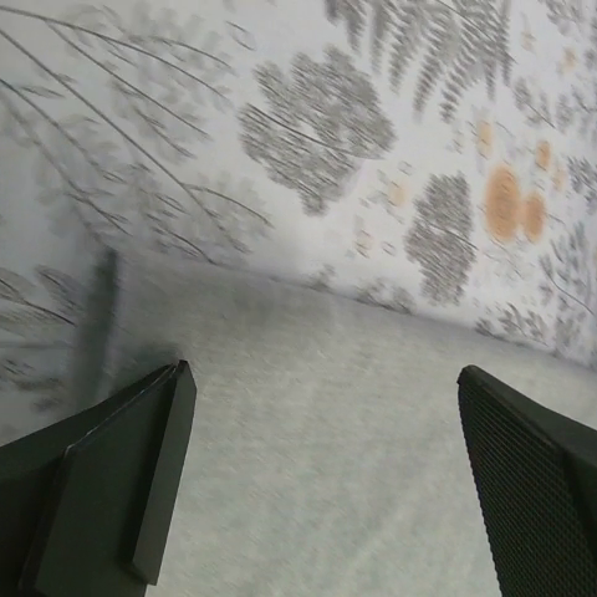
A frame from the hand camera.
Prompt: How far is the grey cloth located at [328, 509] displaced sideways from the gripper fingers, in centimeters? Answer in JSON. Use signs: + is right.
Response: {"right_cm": 0.2}

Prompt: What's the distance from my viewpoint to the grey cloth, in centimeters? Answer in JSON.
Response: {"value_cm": 21.2}

